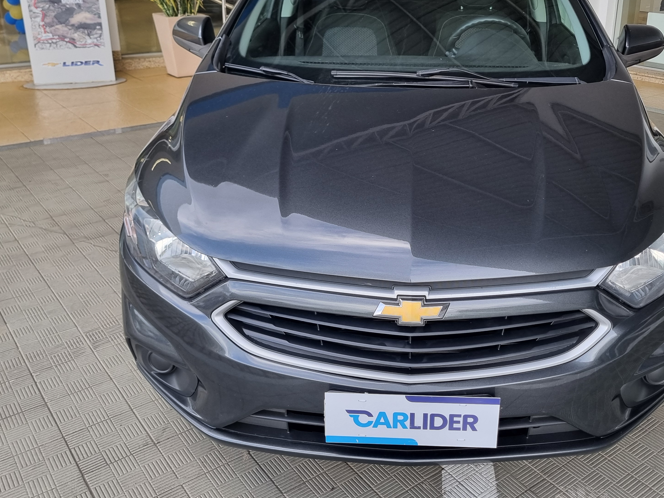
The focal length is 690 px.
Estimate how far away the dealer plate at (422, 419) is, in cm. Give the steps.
Opposite edges: (323, 417), (498, 422)
True size ~ 40.4 cm
Size in the image = sqrt((498 - 323)**2 + (422 - 417)**2) = 175 px
Depth = focal length * true size / size in the image = 690 * 40.4 / 175 = 159.3 cm
